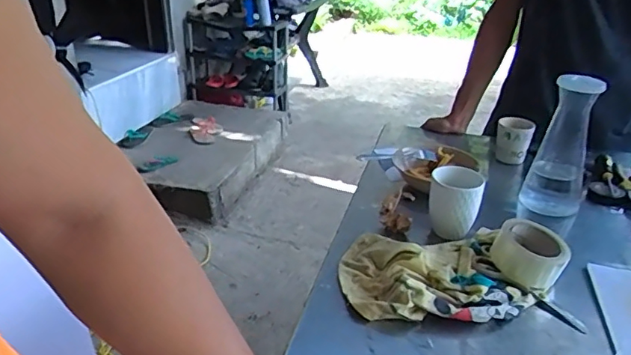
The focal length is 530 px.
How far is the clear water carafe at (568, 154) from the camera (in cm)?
99.8
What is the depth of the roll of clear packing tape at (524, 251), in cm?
80.6
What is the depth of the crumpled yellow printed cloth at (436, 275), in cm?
78.9
